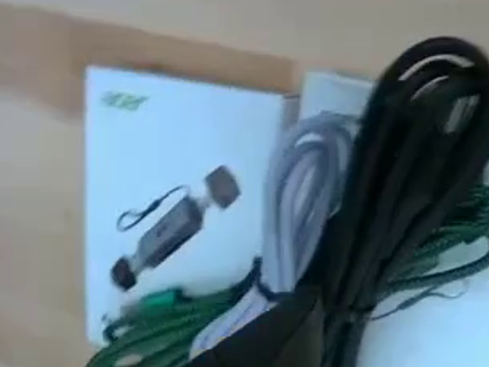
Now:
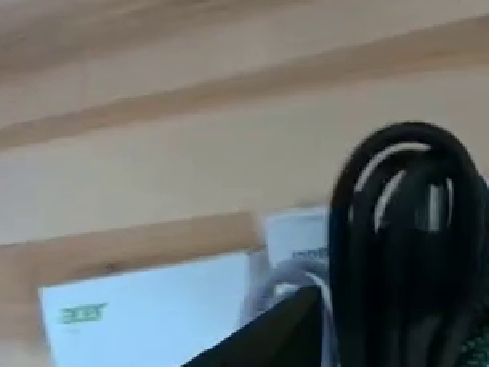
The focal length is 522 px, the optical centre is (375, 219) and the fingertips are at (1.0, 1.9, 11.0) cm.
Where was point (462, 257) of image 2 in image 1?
[461, 162]
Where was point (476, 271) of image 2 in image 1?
[467, 175]
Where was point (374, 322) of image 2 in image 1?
[378, 184]
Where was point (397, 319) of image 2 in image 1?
[397, 188]
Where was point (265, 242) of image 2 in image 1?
[300, 93]
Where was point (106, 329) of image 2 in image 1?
[143, 121]
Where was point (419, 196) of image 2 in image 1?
[447, 101]
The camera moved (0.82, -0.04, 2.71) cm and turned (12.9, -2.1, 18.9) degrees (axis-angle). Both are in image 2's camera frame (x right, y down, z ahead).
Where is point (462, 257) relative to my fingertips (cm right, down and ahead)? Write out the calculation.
Match in image 1: (461, 162)
Lens distortion: small
Corrected for the turn = (461, 162) rotated by (-12.9, 2.1, -18.9) degrees = (476, 250)
Shift in x = 476 - 462 = 14 px
Pixels from centre = 476 - 375 = 101 px
Depth = (focal length · move right - pixels from centre · move ahead) / shift = (522 · 0.82 - 101 · 2.71) / 14 = (428.04 - 273.71) / 14 = 154.33 / 14 = 11.0 cm
Right of the camera = (x - centre x) · depth / focal length = (462 - 375) · 11.0 / 522 = 1.8 cm
Down from the camera = (y - centre y) · depth / focal length = (257 - 219) · 11.0 / 522 = 0.8 cm
Offset = (right, down, depth) - fingertips = (1.8, 0.8, 11.0) - (1.0, 1.9, 11.0) = (0.8, -1.1, 0.0) cm
Between the fingers? maybe
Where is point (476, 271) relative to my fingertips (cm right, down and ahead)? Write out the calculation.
Match in image 1: (467, 175)
Lens distortion: small
Corrected for the turn = (467, 175) rotated by (-12.9, 2.1, -18.9) degrees = (487, 260)
Shift in x = 487 - 476 = 11 px
Pixels from centre = 487 - 375 = 112 px
Depth = (focal length · move right - pixels from centre · move ahead) / shift = (522 · 0.82 - 112 · 2.71) / 11 = (428.04 - 303.52) / 11 = 124.52 / 11 = 11.3 cm
Right of the camera = (x - centre x) · depth / focal length = (476 - 375) · 11.3 / 522 = 2.2 cm
Down from the camera = (y - centre y) · depth / focal length = (271 - 219) · 11.3 / 522 = 1.1 cm
Offset = (right, down, depth) - fingertips = (2.2, 1.1, 11.3) - (1.0, 1.9, 11.0) = (1.2, -0.8, 0.3) cm
Between the fingers? maybe
